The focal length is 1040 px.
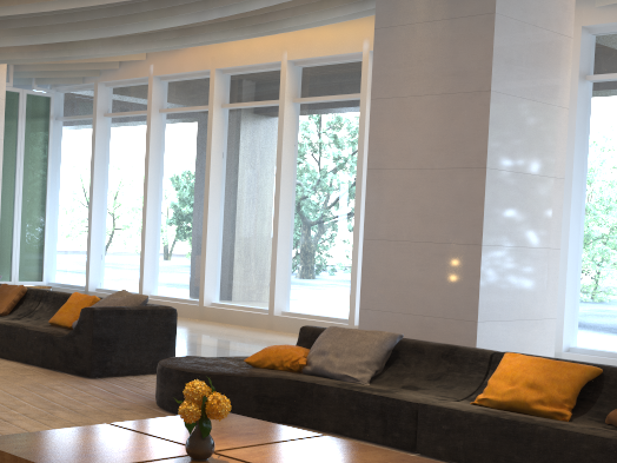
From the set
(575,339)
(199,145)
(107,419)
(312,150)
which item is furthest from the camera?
(199,145)

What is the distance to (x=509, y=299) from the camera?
891cm

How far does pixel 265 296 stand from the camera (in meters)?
14.0

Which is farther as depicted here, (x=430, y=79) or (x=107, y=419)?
(x=430, y=79)

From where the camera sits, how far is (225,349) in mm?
11088

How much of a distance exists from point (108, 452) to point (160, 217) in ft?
36.2

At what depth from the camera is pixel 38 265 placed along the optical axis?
17.1m

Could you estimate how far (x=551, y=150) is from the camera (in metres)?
9.31

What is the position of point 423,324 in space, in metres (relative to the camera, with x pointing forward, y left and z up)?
(8.94, -0.97, -0.79)

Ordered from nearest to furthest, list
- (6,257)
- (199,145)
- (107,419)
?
(107,419), (199,145), (6,257)

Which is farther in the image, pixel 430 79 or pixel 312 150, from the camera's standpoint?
pixel 312 150

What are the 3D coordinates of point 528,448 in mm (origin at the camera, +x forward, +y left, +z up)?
(5564, -1156, -1146)

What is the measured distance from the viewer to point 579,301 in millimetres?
10910

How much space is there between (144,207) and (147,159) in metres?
0.72

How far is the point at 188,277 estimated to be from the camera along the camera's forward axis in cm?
1507

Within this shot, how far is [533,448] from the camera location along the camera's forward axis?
18.2ft

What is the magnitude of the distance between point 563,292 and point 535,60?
2.78 metres

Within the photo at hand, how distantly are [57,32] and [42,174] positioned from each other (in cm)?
480

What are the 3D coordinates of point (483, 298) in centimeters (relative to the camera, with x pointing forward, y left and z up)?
(862, -142, -55)

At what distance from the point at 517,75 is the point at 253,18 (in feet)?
12.7

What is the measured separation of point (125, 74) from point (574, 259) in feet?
26.0

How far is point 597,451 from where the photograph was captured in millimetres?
5302

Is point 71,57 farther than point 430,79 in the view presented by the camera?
Yes
